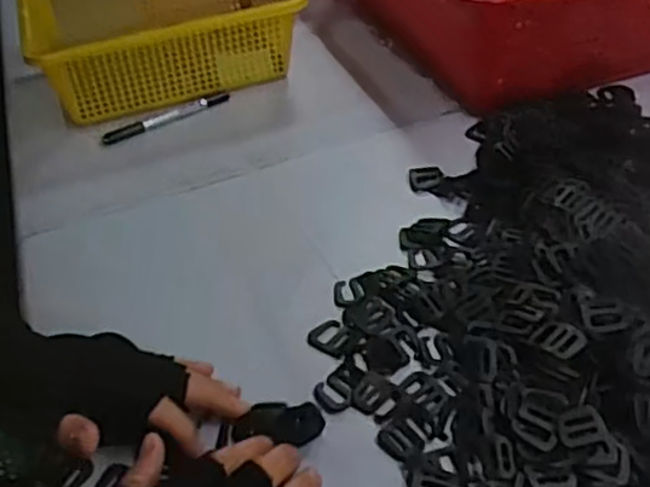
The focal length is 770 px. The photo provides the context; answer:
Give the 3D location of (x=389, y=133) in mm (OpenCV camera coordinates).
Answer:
(58, -100, 692)

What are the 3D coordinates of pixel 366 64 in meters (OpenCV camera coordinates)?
(0.043, -0.185, 0.790)

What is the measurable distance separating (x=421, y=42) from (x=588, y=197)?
0.28 m

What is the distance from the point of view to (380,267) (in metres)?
0.56

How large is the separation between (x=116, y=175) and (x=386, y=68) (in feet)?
0.97

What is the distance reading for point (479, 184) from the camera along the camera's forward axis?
2.020 feet

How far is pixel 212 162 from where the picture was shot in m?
0.68

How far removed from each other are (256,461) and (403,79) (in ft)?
1.53

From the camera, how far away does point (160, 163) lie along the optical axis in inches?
26.77

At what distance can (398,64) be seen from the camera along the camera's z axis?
784 mm

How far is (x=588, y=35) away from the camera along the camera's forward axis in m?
0.75

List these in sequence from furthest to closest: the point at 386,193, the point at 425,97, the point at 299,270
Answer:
the point at 425,97 → the point at 386,193 → the point at 299,270

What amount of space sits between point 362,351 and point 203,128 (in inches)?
12.28

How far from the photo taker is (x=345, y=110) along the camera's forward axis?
723 mm

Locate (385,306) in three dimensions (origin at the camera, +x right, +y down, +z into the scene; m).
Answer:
(0.041, 0.043, 0.525)

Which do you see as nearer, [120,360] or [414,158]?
[120,360]

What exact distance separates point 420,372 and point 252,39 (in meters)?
0.40

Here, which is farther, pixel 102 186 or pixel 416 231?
pixel 102 186

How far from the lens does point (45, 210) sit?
0.63 meters

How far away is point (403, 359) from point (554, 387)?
0.316ft

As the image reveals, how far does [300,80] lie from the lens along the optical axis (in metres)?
0.77

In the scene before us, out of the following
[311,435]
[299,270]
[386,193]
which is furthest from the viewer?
[386,193]

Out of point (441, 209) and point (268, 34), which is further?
point (268, 34)
